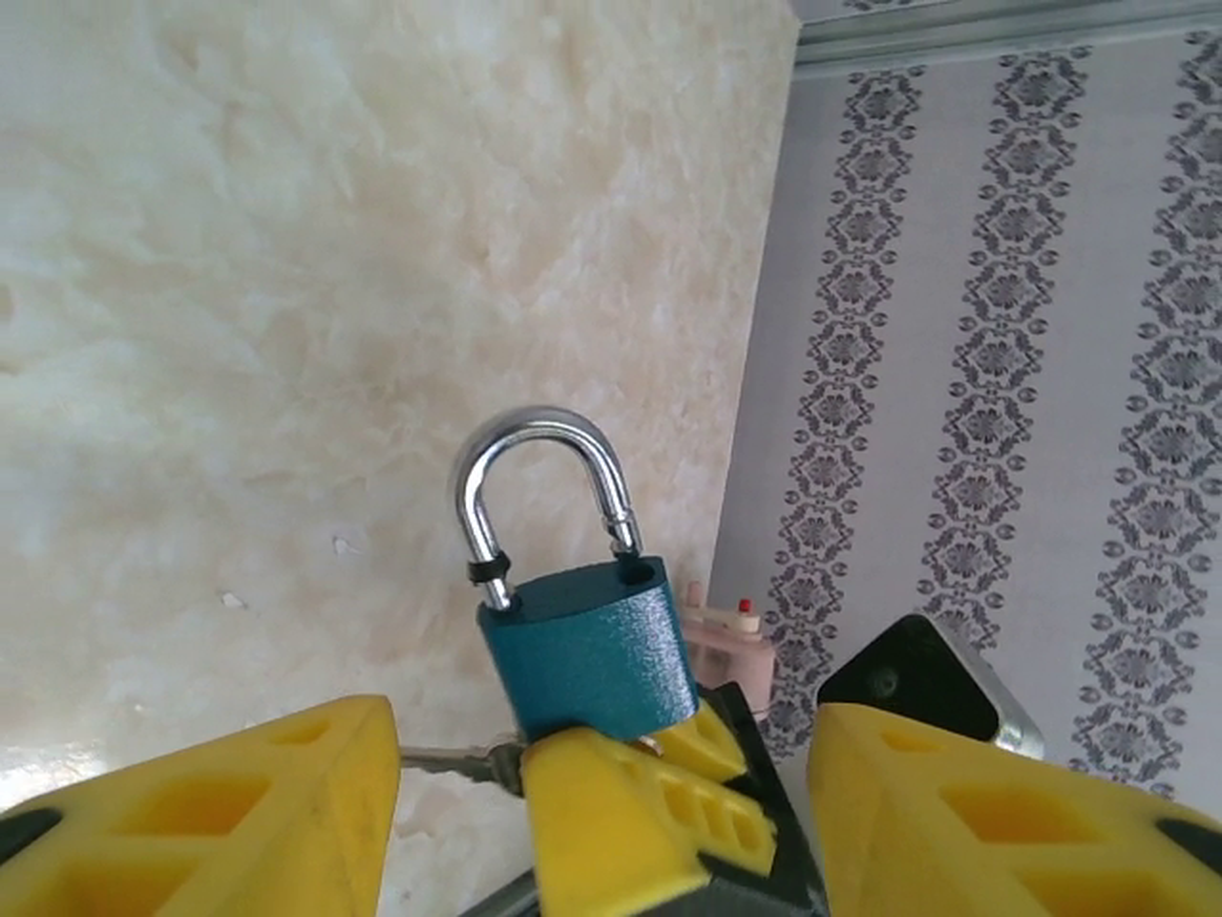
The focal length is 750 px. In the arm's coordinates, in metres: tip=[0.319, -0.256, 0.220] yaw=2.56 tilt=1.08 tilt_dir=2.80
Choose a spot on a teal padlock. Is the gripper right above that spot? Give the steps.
Teal padlock: at (583, 652)
Where the gripper would land: left of the picture
Gap right in the picture ≈ 0.038 m
Gap up in the picture ≈ -0.011 m
Picture right, in the arm's axes = (cos(yaw), sin(yaw)) = (cos(2.56), sin(2.56)) = (-0.836, 0.549)
Picture up, in the arm's axes = (-sin(yaw), cos(yaw)) = (-0.549, -0.836)
Move = gap right × picture right + gap up × picture up = 0.038 × (-0.836, 0.549) + (-0.011) × (-0.549, -0.836) = (-0.026, 0.030) m
Goal = tip + move = (0.319, -0.256) + (-0.026, 0.030) = (0.293, -0.226) m
Distance to move = √((-0.026)² + 0.030²) = 0.040 m
Lined up (within 0.02 m)? 0.040 ≥ 0.02, so no
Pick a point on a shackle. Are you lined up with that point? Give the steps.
Shackle: at (539, 426)
Where the gripper would land: left of the picture
Gap right in the picture ≈ 0.046 m
Gap up in the picture ≈ 0.029 m
Picture right, in the arm's axes = (cos(yaw), sin(yaw)) = (cos(2.56), sin(2.56)) = (-0.836, 0.549)
Picture up, in the arm's axes = (-sin(yaw), cos(yaw)) = (-0.549, -0.836)
Move = gap right × picture right + gap up × picture up = 0.046 × (-0.836, 0.549) + 0.029 × (-0.549, -0.836) = (-0.054, 0.001) m
Goal = tip + move = (0.319, -0.256) + (-0.054, 0.001) = (0.265, -0.255) m
Distance to move = √((-0.054)² + 0.001²) = 0.054 m
Lined up (within 0.02 m)? 0.054 ≥ 0.02, so no
